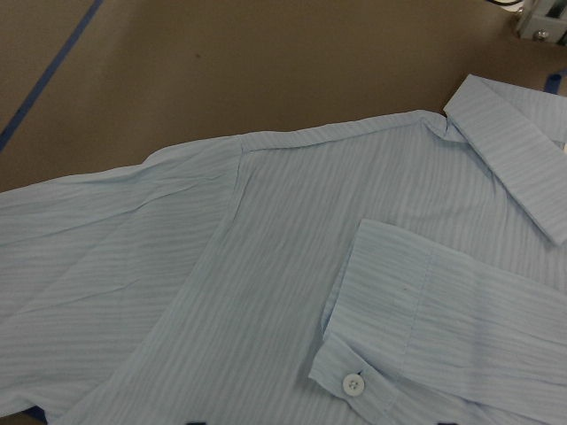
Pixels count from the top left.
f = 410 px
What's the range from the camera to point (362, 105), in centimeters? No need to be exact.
32 centimeters

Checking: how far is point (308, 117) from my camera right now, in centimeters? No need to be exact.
32 centimeters

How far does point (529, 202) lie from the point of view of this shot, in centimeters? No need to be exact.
27 centimeters

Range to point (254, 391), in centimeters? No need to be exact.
24 centimeters

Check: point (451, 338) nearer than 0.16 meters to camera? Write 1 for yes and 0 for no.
0

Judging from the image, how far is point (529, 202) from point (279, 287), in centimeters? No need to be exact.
18 centimeters

